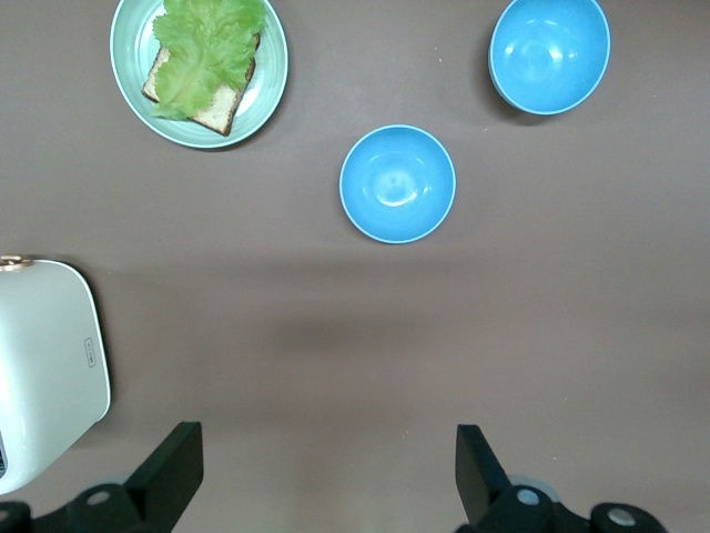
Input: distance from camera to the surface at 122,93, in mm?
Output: Maybe 515 mm.
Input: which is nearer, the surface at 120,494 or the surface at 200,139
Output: The surface at 120,494 is closer to the camera.
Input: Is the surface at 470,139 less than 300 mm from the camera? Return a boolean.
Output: False
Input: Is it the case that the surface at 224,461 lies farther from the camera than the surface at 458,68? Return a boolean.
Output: True
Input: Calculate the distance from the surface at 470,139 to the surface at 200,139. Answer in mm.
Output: roughly 334 mm
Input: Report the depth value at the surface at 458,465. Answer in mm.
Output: Close to 145 mm.
